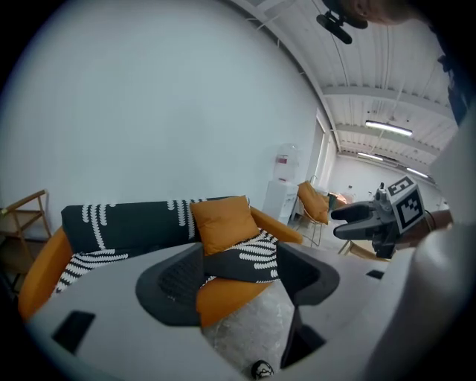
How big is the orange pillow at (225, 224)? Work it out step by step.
True size ≈ 34.1 cm
Endpoints: (218, 200), (232, 245)
Size in the image = √((232 - 218)² + (245 - 200)²) = 47 px
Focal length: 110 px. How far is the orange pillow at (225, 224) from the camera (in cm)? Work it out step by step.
Depth = focal length · true size / size in the image = 110 · 34.1 / 47 = 79.8 cm
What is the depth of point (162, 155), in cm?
62.0
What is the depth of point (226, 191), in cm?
102.0
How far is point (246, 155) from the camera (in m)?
1.044
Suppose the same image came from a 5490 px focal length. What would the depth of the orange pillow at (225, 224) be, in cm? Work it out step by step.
Depth = focal length · true size / size in the image = 5490 · 34.1 / 47 = 3983.2 cm
